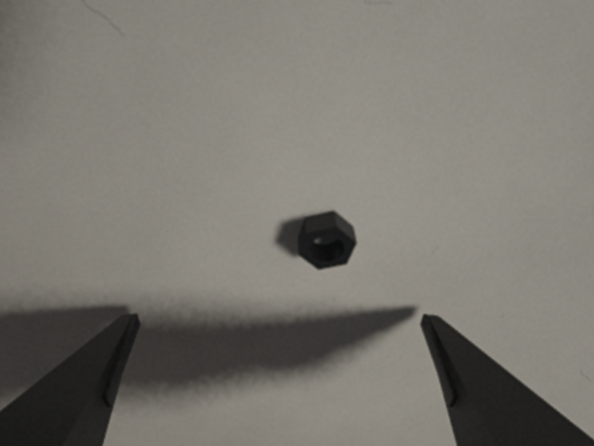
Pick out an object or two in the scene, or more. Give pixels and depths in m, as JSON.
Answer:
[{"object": "nut", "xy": [329, 250], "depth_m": 0.104}]

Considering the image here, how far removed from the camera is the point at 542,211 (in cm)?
10.1

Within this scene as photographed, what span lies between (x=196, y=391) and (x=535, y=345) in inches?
4.76

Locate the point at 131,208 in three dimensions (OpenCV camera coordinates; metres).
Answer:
(-0.041, -0.003, 0.097)

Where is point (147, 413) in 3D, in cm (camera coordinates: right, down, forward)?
(-6.1, 7.7, 16.0)

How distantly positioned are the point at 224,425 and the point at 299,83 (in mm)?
146

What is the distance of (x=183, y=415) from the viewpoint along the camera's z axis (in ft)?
0.529

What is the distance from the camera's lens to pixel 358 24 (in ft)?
0.241

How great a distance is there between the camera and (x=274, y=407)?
158mm

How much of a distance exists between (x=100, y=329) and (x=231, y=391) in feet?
0.179

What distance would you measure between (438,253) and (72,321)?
0.112 m

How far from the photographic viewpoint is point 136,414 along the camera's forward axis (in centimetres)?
16.0

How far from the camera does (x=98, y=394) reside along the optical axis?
0.092 meters

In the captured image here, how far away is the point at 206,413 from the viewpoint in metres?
0.160

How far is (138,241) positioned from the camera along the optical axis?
10.4 centimetres
